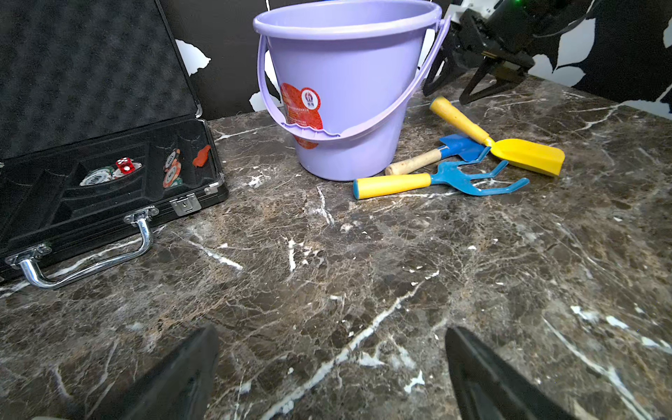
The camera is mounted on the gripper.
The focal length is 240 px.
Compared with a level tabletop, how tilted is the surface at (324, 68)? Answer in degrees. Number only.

81

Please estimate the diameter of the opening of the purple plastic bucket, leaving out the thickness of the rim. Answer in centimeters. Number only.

19.0

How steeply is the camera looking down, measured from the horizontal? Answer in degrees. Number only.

45

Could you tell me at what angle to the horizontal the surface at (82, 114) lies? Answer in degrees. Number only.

76

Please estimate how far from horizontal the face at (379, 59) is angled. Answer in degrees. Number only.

82

